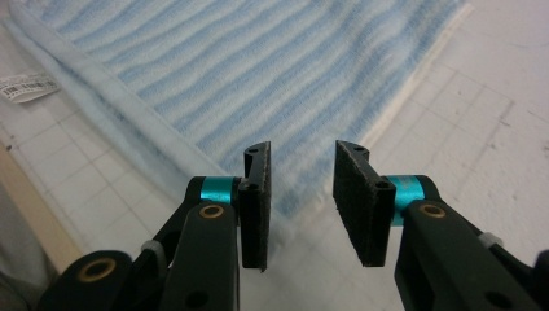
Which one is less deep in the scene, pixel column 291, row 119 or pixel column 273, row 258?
Pixel column 273, row 258.

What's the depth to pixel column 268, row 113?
6.8 in.

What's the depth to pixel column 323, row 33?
8.5 in.

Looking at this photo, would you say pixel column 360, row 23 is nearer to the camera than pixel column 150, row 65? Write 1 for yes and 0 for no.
0

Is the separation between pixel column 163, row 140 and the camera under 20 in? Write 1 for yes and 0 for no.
1

